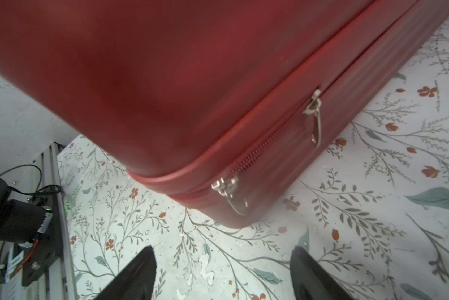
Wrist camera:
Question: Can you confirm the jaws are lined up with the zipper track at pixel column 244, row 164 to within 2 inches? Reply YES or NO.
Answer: YES.

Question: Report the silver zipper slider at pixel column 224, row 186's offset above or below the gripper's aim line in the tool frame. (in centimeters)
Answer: Up by 3.1 centimeters.

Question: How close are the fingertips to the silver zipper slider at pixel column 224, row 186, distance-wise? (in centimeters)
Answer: About 3.6 centimeters.

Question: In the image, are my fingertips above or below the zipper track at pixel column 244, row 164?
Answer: Below.

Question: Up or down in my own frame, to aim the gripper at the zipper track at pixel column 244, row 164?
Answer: Up.

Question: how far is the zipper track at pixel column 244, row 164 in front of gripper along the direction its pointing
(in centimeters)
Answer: About 2.7 centimeters.

